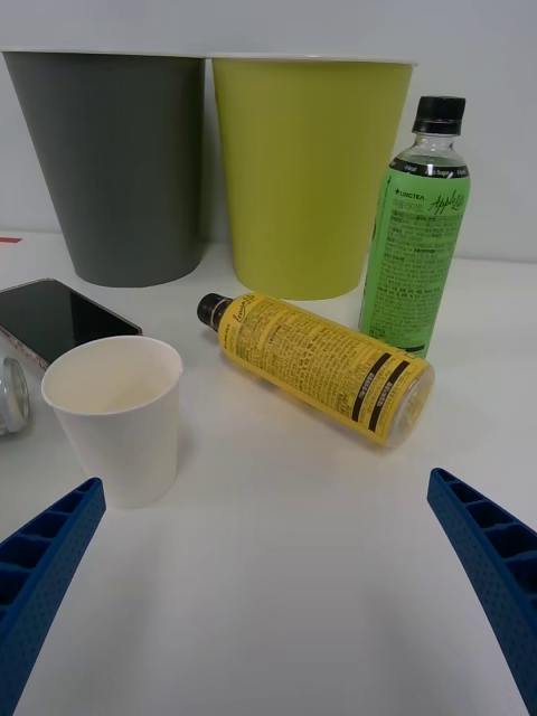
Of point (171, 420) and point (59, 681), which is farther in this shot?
point (171, 420)

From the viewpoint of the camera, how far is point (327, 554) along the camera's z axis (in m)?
0.238

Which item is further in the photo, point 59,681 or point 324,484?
point 324,484

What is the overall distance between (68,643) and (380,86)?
1.469ft

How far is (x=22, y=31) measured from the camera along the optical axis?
523 millimetres

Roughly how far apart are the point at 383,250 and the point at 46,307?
0.298 metres

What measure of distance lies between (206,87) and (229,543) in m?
0.482

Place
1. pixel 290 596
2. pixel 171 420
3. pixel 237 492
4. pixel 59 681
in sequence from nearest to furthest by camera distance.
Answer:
pixel 59 681, pixel 290 596, pixel 171 420, pixel 237 492

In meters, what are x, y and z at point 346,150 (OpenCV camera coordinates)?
(0.073, -0.192, 0.401)

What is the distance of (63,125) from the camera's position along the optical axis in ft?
1.326

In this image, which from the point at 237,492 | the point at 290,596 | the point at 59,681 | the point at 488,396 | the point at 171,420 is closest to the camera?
the point at 59,681

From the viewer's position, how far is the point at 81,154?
419 mm

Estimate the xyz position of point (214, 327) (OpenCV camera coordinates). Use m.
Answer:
(-0.046, -0.027, 0.382)

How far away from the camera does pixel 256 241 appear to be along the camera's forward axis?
1.542ft

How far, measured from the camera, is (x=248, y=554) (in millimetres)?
236

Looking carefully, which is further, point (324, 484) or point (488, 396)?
point (488, 396)

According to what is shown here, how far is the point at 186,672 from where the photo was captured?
18.9 cm

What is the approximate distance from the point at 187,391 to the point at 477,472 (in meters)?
0.219

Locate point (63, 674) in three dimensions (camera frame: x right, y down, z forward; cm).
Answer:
(-8.8, 13.6, 18.7)

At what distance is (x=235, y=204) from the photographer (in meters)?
0.470

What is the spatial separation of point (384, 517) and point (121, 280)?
1.276 feet

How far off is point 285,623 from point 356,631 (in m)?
0.033

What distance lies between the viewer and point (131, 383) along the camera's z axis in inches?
10.86
